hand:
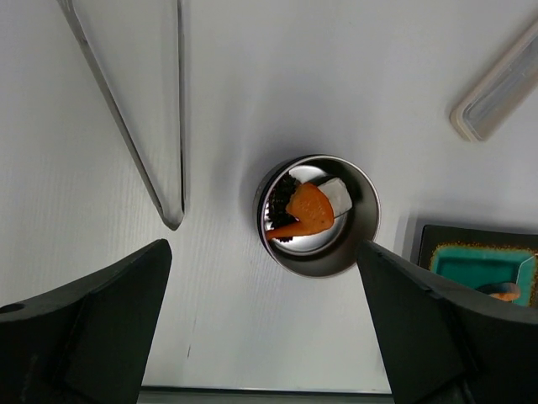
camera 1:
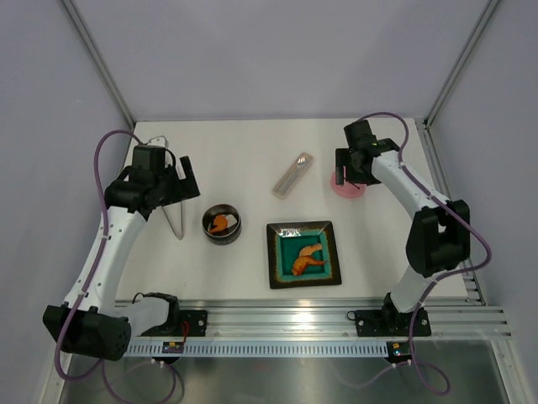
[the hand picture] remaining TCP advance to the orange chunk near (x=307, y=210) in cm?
12.2 cm
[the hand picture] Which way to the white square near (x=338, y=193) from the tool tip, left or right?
right
